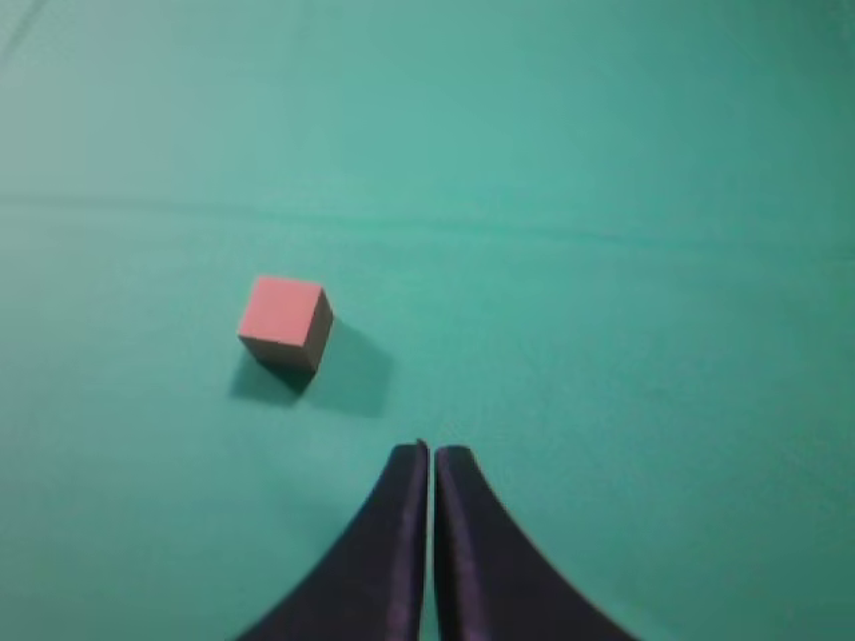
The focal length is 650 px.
What's the z-distance of the cube @ [286, 323] from the camera? Roughly is fine. Write numbers in words. twenty-eight centimetres
How wide does the cube @ [286, 323] measure? Roughly is fine. Write numbers in words. four centimetres
